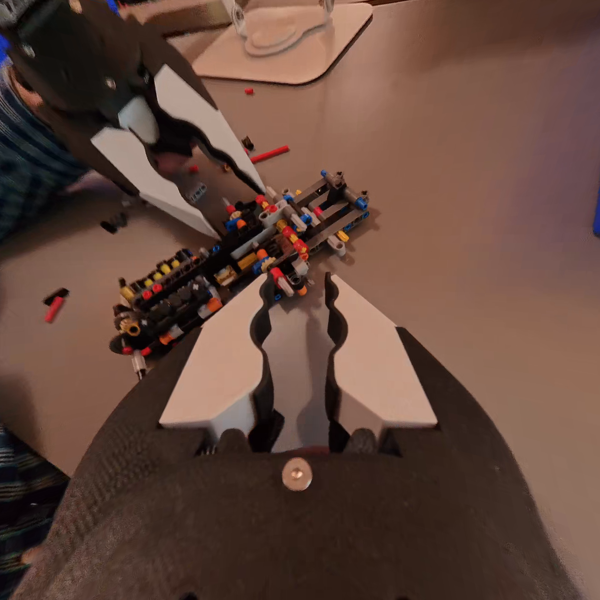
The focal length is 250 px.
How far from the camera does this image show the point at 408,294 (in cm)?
16.5

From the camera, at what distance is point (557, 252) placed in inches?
6.04

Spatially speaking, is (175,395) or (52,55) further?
(52,55)

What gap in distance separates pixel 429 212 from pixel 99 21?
0.815ft

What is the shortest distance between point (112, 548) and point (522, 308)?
0.636 feet

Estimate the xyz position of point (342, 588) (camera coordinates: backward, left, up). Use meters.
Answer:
(-0.037, -0.006, -0.042)

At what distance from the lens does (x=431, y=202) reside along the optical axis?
190 mm

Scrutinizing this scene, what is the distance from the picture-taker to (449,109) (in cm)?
22.4

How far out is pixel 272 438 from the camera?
0.149 m

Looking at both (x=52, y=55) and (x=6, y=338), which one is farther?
(x=6, y=338)

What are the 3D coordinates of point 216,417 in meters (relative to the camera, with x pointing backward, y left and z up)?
(-0.063, 0.021, -0.029)

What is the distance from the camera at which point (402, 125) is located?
0.229 m

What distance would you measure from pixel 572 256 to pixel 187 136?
0.922ft

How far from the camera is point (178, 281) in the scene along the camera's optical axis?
17.4cm

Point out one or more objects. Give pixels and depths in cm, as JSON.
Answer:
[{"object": "red axle", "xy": [269, 154], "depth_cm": 25.0}, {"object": "red bush", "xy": [282, 280], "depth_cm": 16.6}, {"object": "grey beam", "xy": [196, 191], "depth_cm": 25.2}]

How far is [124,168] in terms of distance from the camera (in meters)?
0.175

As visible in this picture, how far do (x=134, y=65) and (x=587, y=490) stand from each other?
13.36 inches
